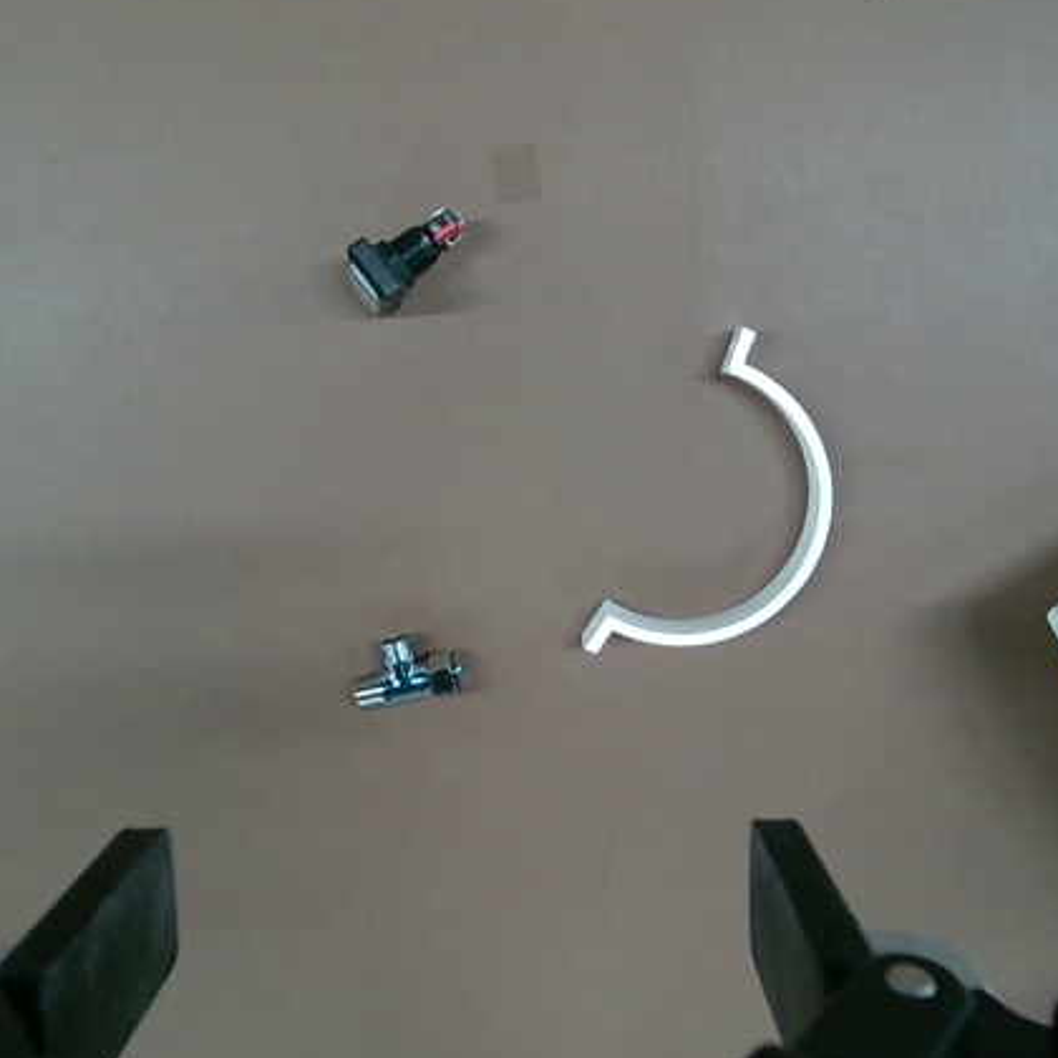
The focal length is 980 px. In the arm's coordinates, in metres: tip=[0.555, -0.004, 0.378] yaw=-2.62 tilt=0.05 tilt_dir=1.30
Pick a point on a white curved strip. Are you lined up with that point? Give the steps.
White curved strip: pixel (613, 618)
Going straight down, the gripper lands at: (536, 503)
Error right in the picture ~ 0.042 m
Error up in the picture ~ -0.061 m
Picture right, in the arm's axes = (cos(yaw), sin(yaw)) = (cos(-2.62), sin(-2.62)) = (-0.867, -0.498)
Picture up, in the arm's axes = (-sin(yaw), cos(yaw)) = (0.498, -0.867)
Move = error right * picture right + error up * picture up = 0.042 * (-0.867, -0.498) + (-0.061) * (0.498, -0.867) = (-0.067, 0.032) m
Goal = tip + move = (0.555, -0.004) + (-0.067, 0.032) = (0.488, 0.028) m
Distance to move = sqrt((-0.067)**2 + 0.032**2) = 0.074 m
Lined up (within 0.02 m)? 0.074 >= 0.02, so no
